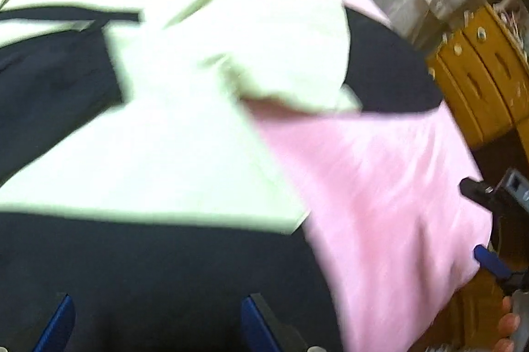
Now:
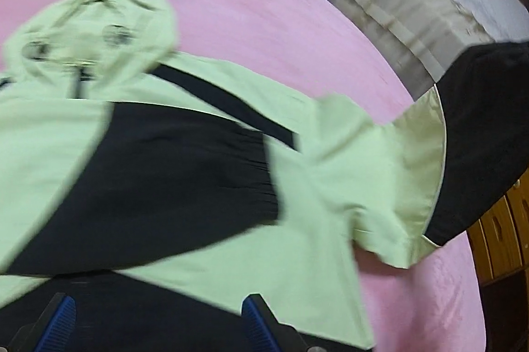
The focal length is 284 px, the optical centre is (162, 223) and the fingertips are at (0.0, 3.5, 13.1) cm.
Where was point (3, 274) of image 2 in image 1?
out of view
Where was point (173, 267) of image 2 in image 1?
[18, 184]
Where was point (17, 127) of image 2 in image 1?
out of view
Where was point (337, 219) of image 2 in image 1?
[207, 74]
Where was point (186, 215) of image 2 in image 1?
[26, 128]
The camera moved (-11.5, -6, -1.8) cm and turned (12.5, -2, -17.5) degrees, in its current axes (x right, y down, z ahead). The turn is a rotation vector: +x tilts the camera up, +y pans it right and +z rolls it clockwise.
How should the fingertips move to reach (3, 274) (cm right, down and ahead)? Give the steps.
Match in image 1: out of view, so can't triangulate
Depth by eye ≈ 22.5 cm
Right of the camera ≈ -14.4 cm
Down from the camera ≈ 4.6 cm
Offset = (right, down, depth) - fingertips = (-14.4, 4.6, 22.5) - (0.0, 3.5, 13.1) = (-14.4, 1.1, 9.4) cm
Is that point where the fingertips would close? no
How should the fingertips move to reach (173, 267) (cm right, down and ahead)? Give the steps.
Match in image 1: (18, 184)
Lens distortion: too large to triangulate
Depth by eye ≈ 24.7 cm
Right of the camera = (x - centre x) × depth / focal length = (173 - 162) × 24.7 / 284 = 1.0 cm
Down from the camera = (y - centre y) × depth / focal length = (267 - 223) × 24.7 / 284 = 3.8 cm
Offset = (right, down, depth) - fingertips = (1.0, 3.8, 24.7) - (0.0, 3.5, 13.1) = (1.0, 0.3, 11.6) cm
Is that point where the fingertips would close? no
